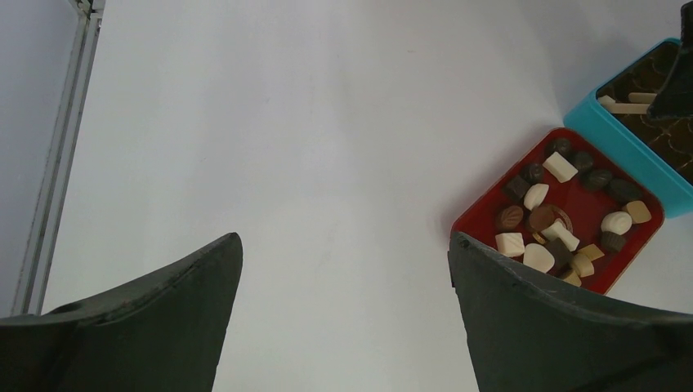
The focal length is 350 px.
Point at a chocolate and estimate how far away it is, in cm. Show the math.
Position in the image: (508, 218)
Opposite edges: (498, 229), (520, 207)
Apparent size = sqrt((520 - 498)^2 + (229 - 207)^2) = 31 px
Physical size ≈ 3.7 cm
Depth = focal length * physical size / apparent size = 350 * 3.7 / 31 = 41.8 cm
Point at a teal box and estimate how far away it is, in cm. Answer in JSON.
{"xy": [587, 118], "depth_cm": 44.1}
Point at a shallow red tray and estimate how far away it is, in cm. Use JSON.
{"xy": [585, 206], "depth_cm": 43.5}
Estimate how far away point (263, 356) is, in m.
0.36
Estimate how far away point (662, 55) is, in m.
0.47
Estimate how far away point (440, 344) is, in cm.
37.2
